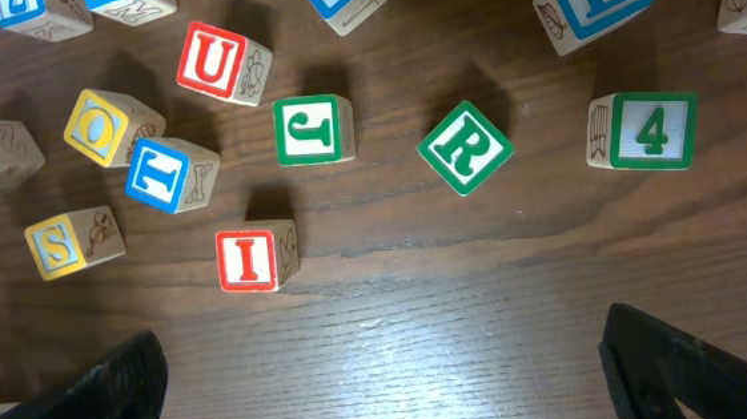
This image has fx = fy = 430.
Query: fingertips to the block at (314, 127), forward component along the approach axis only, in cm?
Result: 11.5 centimeters
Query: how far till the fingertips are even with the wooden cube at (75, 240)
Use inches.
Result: 4.7 inches
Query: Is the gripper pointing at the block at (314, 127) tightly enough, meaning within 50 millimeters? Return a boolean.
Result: True
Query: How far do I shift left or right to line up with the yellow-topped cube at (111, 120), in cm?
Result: Left 12.7 centimeters
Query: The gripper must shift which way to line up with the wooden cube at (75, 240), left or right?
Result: Left
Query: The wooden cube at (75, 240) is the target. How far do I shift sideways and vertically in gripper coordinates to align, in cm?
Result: Left 15.3 centimeters, then down 4.2 centimeters
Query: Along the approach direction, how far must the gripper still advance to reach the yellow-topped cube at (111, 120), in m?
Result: 0.134 meters
